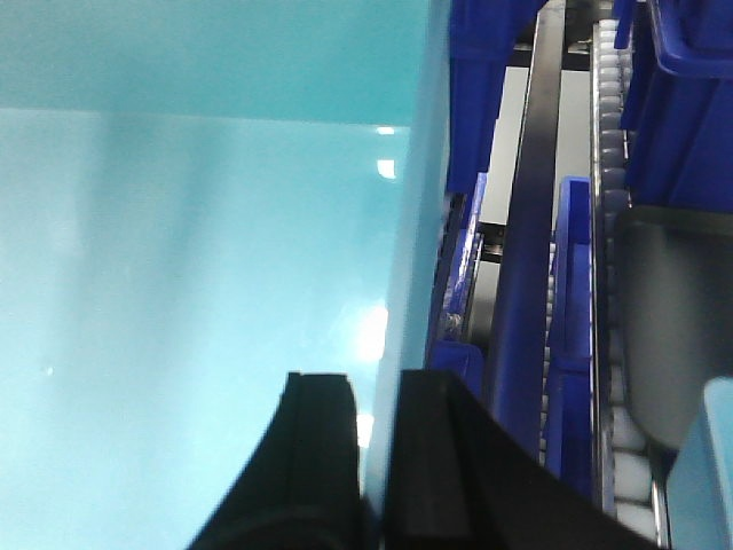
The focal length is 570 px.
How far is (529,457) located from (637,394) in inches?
15.28

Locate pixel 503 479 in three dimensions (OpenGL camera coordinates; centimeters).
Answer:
(1.9, -3.1, -8.0)

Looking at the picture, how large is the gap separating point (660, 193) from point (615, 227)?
50 mm

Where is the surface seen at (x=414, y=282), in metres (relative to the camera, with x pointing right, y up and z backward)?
(0.013, -0.007, -0.155)

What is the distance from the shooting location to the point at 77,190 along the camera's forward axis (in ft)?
0.786

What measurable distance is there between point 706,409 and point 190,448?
254 millimetres

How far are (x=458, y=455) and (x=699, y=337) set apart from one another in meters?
0.443

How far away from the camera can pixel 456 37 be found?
1.489 feet

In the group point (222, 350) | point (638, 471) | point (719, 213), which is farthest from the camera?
point (719, 213)

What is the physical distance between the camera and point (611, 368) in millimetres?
446

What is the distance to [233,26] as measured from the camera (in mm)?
211

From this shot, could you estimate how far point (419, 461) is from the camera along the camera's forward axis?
0.273 feet

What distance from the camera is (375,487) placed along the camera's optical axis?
0.267ft

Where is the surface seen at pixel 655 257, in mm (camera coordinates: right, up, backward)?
(262, -1, -516)

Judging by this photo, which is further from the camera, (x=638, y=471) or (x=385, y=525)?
(x=638, y=471)

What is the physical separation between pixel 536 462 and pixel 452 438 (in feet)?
0.043

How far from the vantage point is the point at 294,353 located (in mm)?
215

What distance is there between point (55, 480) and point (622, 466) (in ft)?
1.165

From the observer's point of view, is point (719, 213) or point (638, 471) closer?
point (638, 471)

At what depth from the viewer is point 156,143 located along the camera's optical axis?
0.241 metres

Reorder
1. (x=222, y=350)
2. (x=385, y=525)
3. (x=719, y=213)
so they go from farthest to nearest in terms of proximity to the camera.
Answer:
1. (x=719, y=213)
2. (x=222, y=350)
3. (x=385, y=525)

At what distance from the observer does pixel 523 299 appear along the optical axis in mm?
493

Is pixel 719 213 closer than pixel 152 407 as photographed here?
No
